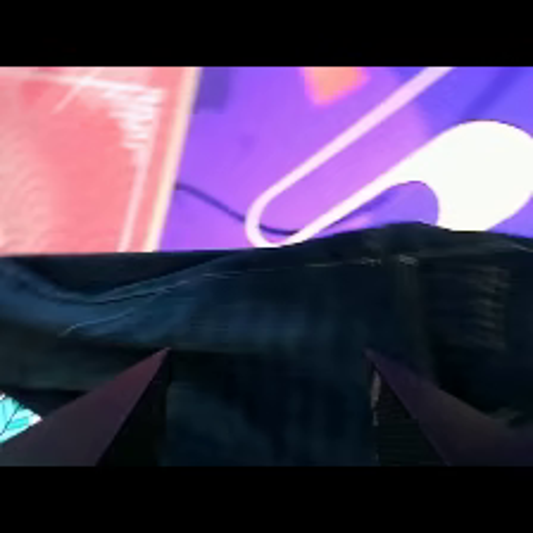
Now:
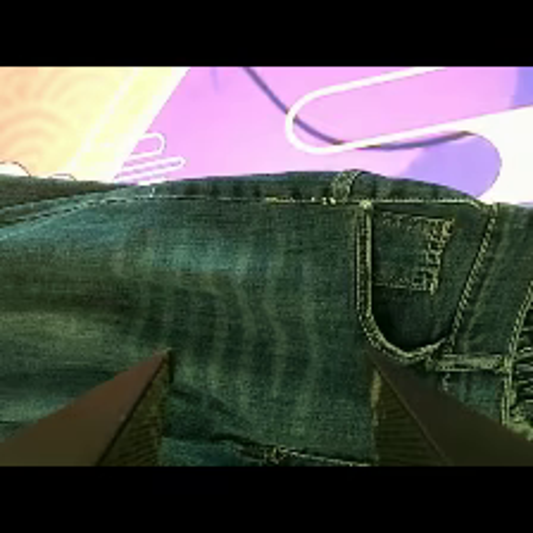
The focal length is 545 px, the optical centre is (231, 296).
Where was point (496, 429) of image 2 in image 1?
on the gripper
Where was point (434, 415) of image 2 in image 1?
on the gripper
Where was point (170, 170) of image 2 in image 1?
hidden
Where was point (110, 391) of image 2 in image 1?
on the gripper
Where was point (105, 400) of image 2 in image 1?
on the gripper
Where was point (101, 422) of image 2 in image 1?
on the gripper
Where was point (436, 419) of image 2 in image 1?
on the gripper
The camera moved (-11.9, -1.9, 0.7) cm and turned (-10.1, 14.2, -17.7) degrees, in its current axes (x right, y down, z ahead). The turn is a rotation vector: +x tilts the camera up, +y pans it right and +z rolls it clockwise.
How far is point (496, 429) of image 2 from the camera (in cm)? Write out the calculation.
Match in image 1: it moves with the camera, so can't triangulate
Depth by eye ≈ 12.1 cm
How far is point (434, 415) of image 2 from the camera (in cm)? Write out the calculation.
Match in image 1: it moves with the camera, so can't triangulate
Depth by eye ≈ 13.5 cm
